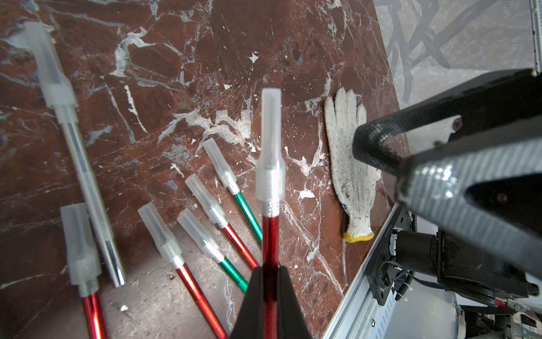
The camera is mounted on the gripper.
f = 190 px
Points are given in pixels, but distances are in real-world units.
From point 494,50 to point 344,175 it is 0.438 meters.
The distance from the camera to point 199,168 is 0.157 meters.
The segment joining point 453,25 and point 199,168 has a length of 0.598 meters.
Point 344,175 is at a depth of 0.278 meters.
From the camera's viewpoint, the closer of point 494,50 and point 271,83 is point 271,83.
In this image, the depth of point 372,327 is roughly 0.297 meters.
